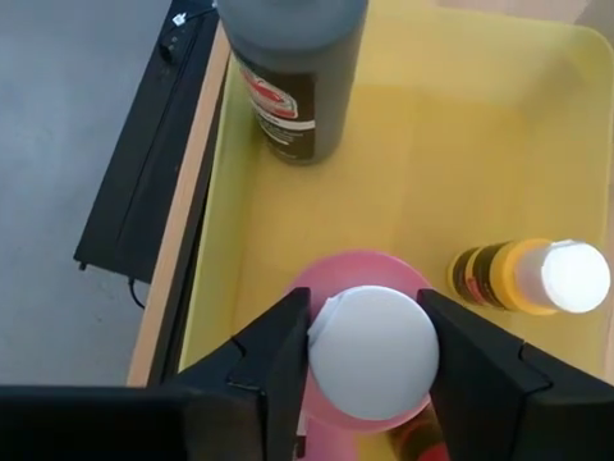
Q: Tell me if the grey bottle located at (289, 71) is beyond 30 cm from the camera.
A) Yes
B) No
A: B) No
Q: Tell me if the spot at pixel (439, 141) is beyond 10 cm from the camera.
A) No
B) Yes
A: B) Yes
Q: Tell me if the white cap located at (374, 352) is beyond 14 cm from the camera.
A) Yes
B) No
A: B) No
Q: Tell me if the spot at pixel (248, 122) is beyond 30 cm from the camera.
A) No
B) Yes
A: A) No
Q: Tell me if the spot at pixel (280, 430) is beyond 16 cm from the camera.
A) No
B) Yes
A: A) No
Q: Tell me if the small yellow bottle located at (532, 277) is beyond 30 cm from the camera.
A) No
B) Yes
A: A) No
